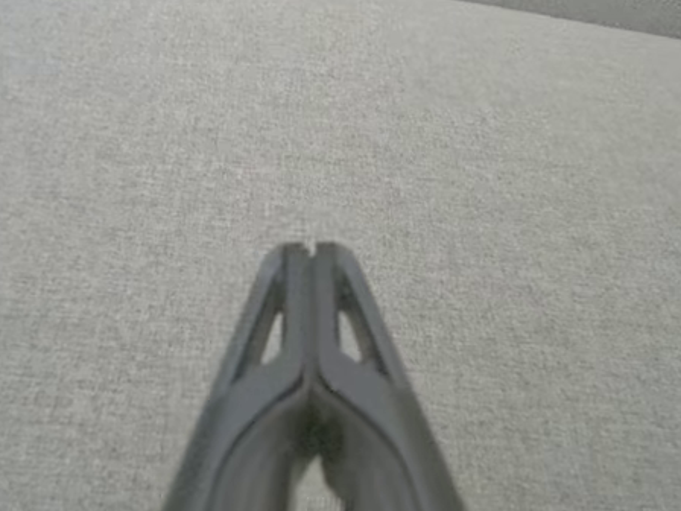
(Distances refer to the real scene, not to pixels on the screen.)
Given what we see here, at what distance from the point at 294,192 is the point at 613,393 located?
4.59 inches

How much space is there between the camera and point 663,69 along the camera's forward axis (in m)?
0.393

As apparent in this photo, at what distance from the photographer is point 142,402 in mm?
188

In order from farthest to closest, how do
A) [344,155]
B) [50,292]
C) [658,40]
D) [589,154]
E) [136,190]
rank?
[658,40] → [589,154] → [344,155] → [136,190] → [50,292]

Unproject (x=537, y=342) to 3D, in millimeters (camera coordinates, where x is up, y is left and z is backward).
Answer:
(-26, -58, -225)

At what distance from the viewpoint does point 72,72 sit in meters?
0.282

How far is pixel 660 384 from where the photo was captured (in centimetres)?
22.4

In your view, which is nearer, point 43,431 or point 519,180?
point 43,431

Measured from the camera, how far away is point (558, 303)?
0.239 meters

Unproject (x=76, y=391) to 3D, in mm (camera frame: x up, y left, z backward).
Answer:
(-34, 66, -186)

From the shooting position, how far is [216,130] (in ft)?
0.887

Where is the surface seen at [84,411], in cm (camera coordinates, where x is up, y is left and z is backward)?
(-3.8, 6.3, -18.3)

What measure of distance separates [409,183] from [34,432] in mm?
150

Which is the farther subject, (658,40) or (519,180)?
(658,40)

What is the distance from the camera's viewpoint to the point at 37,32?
0.302 metres

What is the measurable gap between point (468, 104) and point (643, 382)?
14.3 cm

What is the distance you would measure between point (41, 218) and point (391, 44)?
192 millimetres

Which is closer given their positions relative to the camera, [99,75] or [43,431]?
[43,431]

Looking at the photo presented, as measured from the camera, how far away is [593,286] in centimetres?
24.7

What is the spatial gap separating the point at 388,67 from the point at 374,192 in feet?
0.305

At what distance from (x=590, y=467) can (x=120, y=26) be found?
253mm

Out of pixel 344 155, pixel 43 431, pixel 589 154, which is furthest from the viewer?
pixel 589 154

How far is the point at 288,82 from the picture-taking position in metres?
0.302
